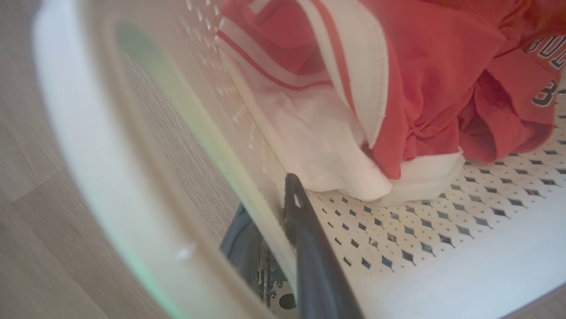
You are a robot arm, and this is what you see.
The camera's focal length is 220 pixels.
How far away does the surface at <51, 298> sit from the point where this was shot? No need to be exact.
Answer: ~0.44 meters.
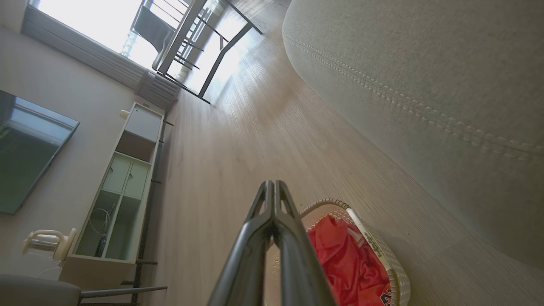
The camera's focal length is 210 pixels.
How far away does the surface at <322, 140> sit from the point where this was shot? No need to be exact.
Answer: ~0.70 meters.
